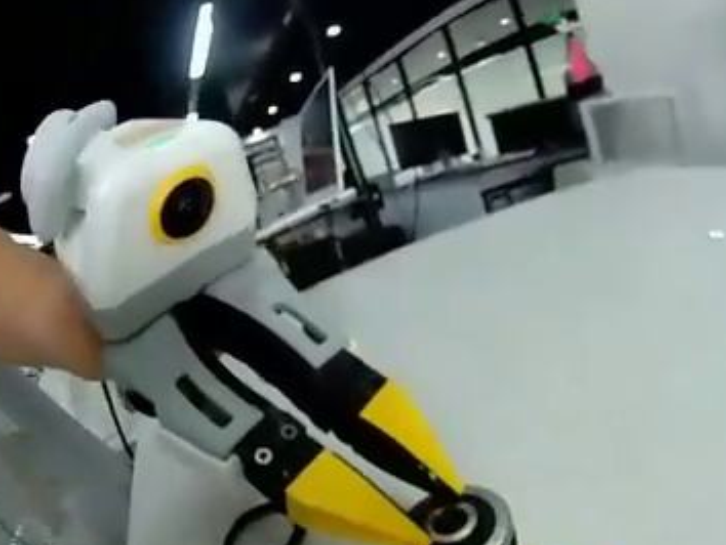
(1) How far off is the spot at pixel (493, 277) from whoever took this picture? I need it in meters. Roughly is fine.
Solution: 0.43 meters
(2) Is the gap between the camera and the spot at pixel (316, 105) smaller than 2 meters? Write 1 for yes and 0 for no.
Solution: 1
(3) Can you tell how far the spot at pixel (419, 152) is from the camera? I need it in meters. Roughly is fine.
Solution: 2.54 meters
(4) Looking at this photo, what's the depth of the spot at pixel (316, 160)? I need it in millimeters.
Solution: 881 millimeters
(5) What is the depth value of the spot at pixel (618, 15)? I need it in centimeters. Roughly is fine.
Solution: 181 centimeters
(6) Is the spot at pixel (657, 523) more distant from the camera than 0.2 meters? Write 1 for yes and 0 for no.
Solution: 0
